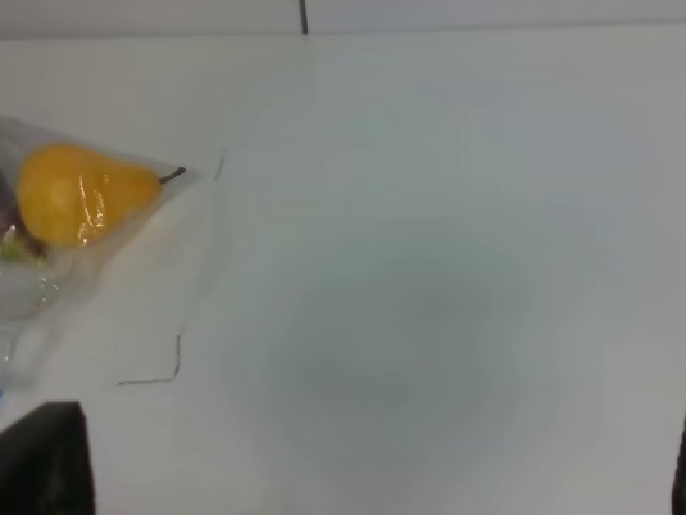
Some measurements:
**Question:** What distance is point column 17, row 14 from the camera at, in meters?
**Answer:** 0.710 meters.

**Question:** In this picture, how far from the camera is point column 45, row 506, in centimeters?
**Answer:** Looks like 11.2 centimeters.

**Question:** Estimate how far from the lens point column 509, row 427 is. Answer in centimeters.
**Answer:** The depth is 42.3 centimeters.

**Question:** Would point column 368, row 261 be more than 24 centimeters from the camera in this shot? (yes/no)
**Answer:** Yes

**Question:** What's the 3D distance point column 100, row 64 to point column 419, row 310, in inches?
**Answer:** 14.5 inches or so.

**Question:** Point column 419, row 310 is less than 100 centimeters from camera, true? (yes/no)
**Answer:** Yes

